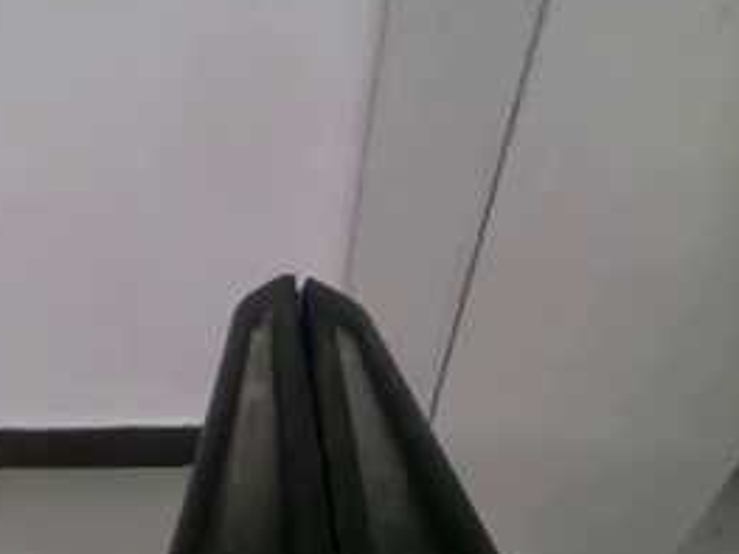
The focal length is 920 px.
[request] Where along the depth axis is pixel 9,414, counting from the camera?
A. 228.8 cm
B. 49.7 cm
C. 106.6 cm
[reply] C
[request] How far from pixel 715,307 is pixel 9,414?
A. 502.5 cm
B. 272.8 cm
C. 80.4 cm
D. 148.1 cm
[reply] C
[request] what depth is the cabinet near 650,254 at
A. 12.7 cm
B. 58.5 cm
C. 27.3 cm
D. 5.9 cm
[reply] B
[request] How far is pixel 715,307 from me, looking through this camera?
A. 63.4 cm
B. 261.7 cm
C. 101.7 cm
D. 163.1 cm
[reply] A
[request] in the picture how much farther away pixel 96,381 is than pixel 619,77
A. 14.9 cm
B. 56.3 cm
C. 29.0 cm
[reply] B
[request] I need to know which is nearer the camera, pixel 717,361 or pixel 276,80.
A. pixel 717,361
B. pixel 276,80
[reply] A
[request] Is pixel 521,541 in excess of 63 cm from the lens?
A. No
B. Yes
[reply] B
